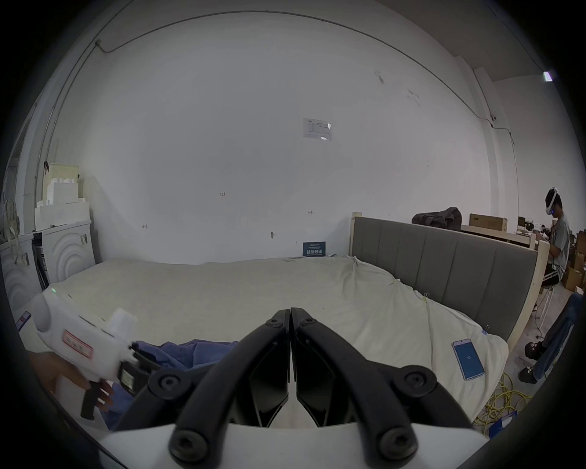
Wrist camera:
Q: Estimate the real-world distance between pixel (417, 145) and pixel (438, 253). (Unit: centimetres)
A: 151.5 centimetres
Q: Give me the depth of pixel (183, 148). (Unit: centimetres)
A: 97.2 centimetres
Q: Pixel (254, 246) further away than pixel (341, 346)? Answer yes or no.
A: Yes
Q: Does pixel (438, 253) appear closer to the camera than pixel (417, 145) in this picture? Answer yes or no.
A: Yes
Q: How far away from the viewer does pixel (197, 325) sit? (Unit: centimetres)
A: 45.8 centimetres
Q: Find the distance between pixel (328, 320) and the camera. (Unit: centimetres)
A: 52.6 centimetres
